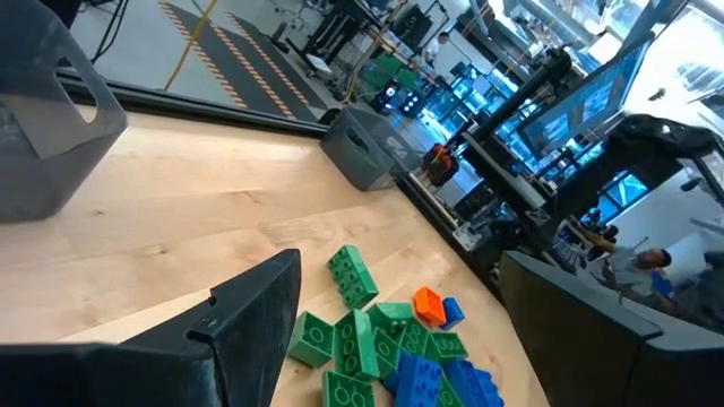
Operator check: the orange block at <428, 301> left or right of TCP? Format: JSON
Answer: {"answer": "right"}
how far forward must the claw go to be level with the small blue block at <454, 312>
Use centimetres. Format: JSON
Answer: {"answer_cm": 31.5}
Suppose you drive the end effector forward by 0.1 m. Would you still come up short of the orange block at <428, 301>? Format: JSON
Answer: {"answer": true}
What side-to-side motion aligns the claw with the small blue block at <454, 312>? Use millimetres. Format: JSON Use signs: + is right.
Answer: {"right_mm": 108}
